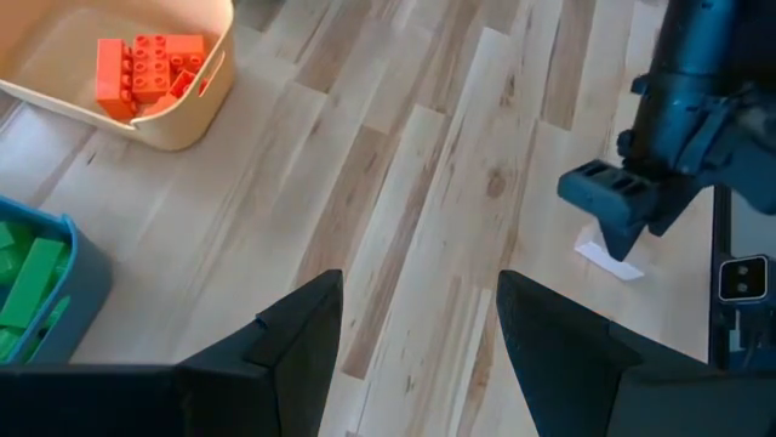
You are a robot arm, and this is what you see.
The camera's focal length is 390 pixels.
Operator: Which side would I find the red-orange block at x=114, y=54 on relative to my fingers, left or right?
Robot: I'd say left.
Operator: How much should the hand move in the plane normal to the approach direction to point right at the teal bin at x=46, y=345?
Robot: 245 mm left and 113 mm down, roughly.
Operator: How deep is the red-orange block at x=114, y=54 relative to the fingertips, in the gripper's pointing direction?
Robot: 284 mm forward.
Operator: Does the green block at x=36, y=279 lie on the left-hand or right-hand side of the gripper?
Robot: From what I can see, left.
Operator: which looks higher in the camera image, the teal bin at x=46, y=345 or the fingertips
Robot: In the camera image, the fingertips appear higher than the teal bin at x=46, y=345.
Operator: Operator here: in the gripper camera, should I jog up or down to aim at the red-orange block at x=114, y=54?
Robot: Camera frame says up.
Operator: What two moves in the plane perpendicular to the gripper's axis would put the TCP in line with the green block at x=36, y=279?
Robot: It's 270 mm left and 81 mm down.
